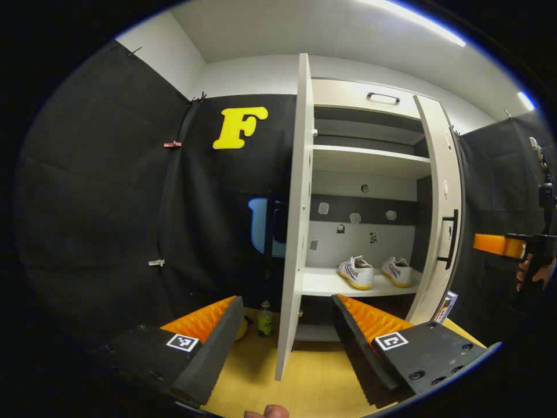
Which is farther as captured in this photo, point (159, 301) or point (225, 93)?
point (225, 93)

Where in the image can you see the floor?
[308,378]

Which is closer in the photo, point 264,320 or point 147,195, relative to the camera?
point 264,320

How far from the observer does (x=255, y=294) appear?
0.93 m

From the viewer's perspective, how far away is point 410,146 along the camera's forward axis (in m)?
0.67

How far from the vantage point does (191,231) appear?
3.060ft

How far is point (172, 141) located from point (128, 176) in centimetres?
39.3

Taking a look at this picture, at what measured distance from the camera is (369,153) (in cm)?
49.8

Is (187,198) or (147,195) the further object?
(187,198)

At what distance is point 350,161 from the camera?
59.4cm

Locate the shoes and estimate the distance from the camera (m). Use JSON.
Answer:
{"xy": [355, 273], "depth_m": 0.492}

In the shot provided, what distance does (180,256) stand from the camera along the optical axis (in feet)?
2.93

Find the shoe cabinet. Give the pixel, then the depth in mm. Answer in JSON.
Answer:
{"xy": [373, 159], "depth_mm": 541}

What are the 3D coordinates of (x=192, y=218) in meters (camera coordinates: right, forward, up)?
(-0.467, 0.929, -0.058)

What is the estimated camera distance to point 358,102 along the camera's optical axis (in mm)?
465

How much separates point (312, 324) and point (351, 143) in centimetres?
82.7

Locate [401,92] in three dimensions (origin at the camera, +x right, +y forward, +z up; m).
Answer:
(0.438, 0.426, 0.480)

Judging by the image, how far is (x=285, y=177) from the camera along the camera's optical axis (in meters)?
0.93

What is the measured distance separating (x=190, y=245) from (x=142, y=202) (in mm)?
374

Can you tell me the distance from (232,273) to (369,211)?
2.540 feet
